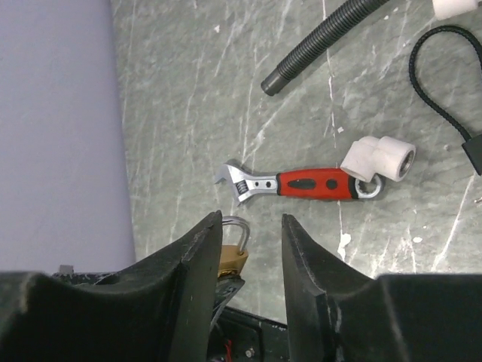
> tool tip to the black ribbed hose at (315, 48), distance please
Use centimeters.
Roughly 28.2 centimeters.
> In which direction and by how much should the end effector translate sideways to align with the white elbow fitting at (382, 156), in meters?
Looks like 0.118 meters to the right.
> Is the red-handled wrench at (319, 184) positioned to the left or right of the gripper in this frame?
Easy: right.
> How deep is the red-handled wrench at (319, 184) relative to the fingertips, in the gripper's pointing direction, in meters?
About 0.159 meters, forward only.
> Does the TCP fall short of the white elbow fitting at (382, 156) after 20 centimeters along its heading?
No.
